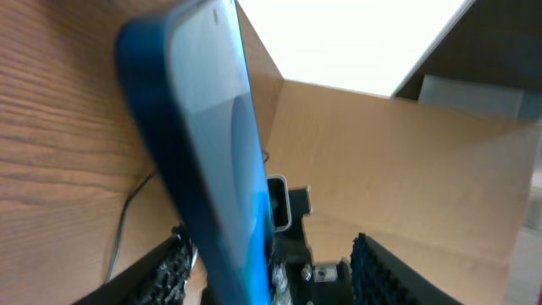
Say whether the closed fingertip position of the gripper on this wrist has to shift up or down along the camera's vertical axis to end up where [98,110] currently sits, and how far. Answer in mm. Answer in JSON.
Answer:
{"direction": "up", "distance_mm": 77}

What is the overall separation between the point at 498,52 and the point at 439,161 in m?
0.319

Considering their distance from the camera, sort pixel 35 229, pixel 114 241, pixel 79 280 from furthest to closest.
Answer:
pixel 114 241
pixel 79 280
pixel 35 229

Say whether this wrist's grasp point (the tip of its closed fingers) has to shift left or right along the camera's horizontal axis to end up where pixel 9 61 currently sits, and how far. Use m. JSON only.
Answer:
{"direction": "left", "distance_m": 0.192}

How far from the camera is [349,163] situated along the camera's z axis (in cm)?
88.5

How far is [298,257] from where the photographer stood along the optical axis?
15.6cm

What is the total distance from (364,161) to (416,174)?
15.6cm

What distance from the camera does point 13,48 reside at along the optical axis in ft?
0.658

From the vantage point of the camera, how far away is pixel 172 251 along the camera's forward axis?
3.34 inches

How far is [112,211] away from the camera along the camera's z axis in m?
0.334

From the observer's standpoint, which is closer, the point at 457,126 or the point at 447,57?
the point at 447,57

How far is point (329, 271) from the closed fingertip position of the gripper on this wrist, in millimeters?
108

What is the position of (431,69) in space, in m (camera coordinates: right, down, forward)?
(0.461, -0.244, 0.794)

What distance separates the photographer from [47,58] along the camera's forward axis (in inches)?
8.79

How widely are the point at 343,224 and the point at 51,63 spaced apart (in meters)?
0.823

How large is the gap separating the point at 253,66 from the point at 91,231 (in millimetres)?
499

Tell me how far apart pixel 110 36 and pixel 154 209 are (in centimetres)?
25.0

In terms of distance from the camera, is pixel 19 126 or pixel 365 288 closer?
pixel 365 288

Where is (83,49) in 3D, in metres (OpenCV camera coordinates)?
(-0.175, -0.095, 0.250)

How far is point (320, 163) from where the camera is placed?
906 millimetres

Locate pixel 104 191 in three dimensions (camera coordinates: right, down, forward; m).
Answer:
(-0.195, 0.045, 0.316)

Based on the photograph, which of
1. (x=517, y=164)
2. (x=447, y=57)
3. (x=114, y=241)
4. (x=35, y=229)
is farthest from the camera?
(x=517, y=164)

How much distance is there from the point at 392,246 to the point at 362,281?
85.2 centimetres

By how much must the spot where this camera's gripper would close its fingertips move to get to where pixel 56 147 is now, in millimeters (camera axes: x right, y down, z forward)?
(-197, -38, 153)

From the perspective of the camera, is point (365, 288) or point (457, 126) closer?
point (365, 288)

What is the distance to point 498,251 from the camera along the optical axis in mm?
764

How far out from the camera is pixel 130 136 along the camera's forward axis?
335mm
